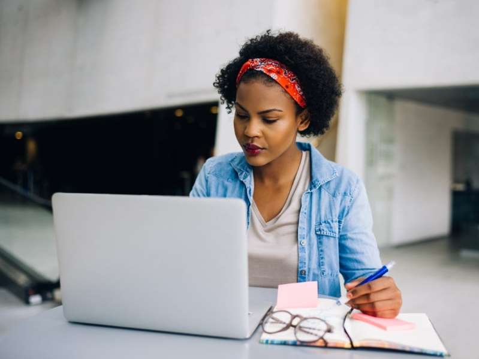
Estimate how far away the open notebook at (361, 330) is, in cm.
88.2
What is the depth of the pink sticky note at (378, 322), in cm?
95.6
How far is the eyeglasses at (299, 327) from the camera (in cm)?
94.7
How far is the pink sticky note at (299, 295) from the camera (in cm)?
108.1
